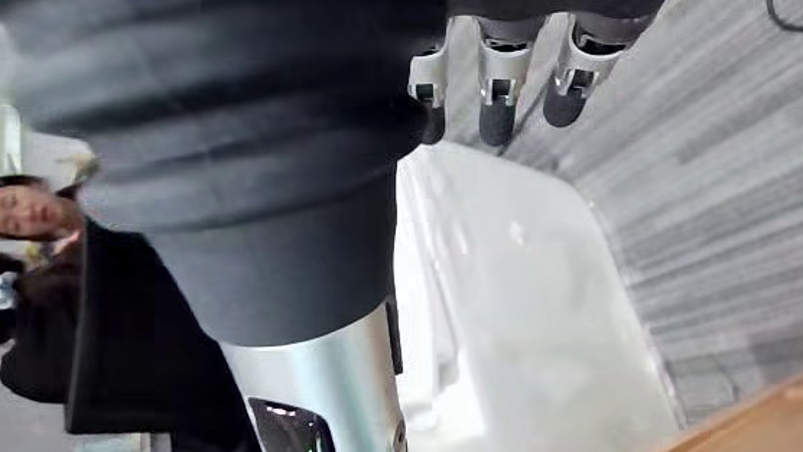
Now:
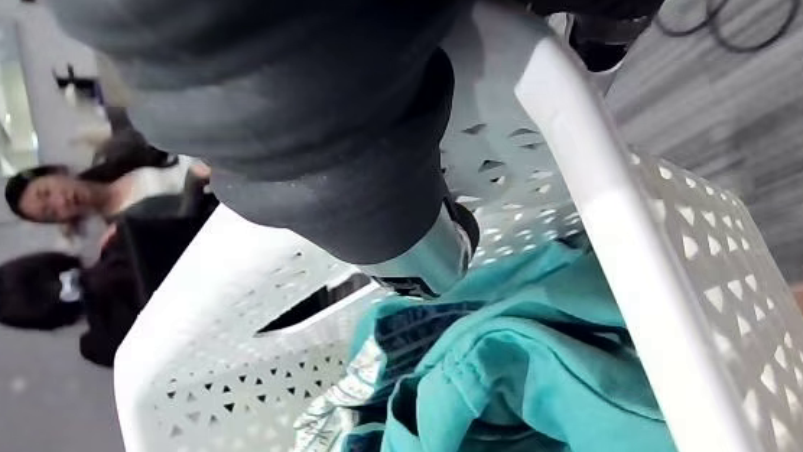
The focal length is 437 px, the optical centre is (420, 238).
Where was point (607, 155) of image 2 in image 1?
moved
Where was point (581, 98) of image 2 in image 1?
moved
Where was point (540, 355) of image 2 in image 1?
out of view
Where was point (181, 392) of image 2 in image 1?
out of view
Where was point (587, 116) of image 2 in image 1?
moved
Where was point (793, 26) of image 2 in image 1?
out of view
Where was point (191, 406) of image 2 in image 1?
out of view
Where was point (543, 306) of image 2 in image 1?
out of view
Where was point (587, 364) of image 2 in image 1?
out of view
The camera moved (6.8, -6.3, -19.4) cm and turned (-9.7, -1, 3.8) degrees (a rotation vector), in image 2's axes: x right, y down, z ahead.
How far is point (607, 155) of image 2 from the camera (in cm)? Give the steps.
Same point in image 1: it moved, so can't triangulate
Depth ≈ 7.1 cm
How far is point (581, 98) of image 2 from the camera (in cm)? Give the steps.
Same point in image 1: it moved, so can't triangulate
Depth ≈ 7.1 cm
